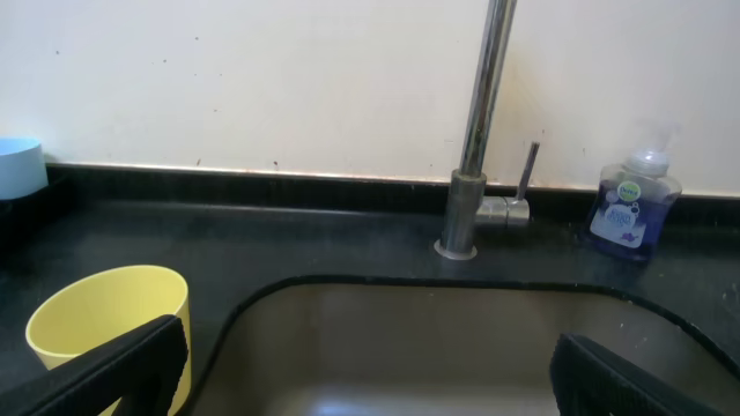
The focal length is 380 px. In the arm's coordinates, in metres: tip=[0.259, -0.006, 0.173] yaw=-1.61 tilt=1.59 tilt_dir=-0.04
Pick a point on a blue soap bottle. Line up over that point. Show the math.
Blue soap bottle: pixel (638, 190)
Spot straight below the gripper: below the image
Offset right in the image ~ 0.298 m
Offset up in the image ~ 0.320 m
Image right, in the arm's axes = (cos(yaw), sin(yaw)) = (cos(-1.61), sin(-1.61)) = (-0.039, -0.999)
Image up, in the arm's axes = (-sin(yaw), cos(yaw)) = (0.999, -0.039)
Move = offset right * image right + offset up * image up = 0.298 * (-0.039, -0.999) + 0.320 * (0.999, -0.039) = (0.308, -0.310) m
Target = tip + move = (0.259, -0.006) + (0.308, -0.310) = (0.567, -0.316) m
Length of the move = sqrt(0.308**2 + (-0.310)**2) = 0.437 m
Already lined up (within 0.02 m)? 0.437 >= 0.02, so no
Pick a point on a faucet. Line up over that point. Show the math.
Faucet: pixel (474, 208)
Spot straight below the gripper: below the image
Offset right in the image ~ 0.110 m
Offset up in the image ~ 0.294 m
Image right, in the arm's axes = (cos(yaw), sin(yaw)) = (cos(-1.61), sin(-1.61)) = (-0.039, -0.999)
Image up, in the arm's axes = (-sin(yaw), cos(yaw)) = (0.999, -0.039)
Move = offset right * image right + offset up * image up = 0.110 * (-0.039, -0.999) + 0.294 * (0.999, -0.039) = (0.289, -0.121) m
Target = tip + move = (0.259, -0.006) + (0.289, -0.121) = (0.548, -0.127) m
Length of the move = sqrt(0.289**2 + (-0.121)**2) = 0.313 m
Already lined up (within 0.02 m)? 0.313 >= 0.02, so no
